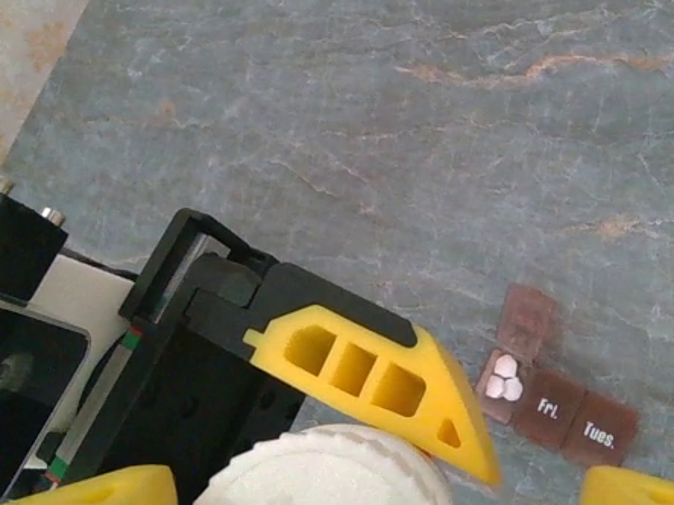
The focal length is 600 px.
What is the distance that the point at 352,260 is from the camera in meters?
0.409

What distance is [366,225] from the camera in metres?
0.408

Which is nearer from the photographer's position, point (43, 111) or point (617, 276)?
point (617, 276)

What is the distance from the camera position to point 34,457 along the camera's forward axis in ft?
0.492

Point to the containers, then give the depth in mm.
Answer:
[560, 401], 305 mm

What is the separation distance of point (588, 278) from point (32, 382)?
29.7 centimetres

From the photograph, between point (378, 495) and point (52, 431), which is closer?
point (378, 495)

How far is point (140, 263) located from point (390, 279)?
230 millimetres

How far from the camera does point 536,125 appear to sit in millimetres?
363

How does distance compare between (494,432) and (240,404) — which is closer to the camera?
(240,404)

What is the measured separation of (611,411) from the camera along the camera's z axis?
0.293m

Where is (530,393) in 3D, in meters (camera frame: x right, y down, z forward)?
(0.105, 0.077, 0.314)

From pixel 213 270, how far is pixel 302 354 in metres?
0.031

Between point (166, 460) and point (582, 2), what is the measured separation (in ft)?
1.166

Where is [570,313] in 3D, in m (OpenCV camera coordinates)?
(0.134, 0.035, 0.332)

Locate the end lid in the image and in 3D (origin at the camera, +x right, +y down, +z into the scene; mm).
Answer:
[530, 323], at (104, 38, 311)

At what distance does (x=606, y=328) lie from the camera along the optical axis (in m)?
0.321

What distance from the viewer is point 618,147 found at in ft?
1.102

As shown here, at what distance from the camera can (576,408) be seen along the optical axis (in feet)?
0.986
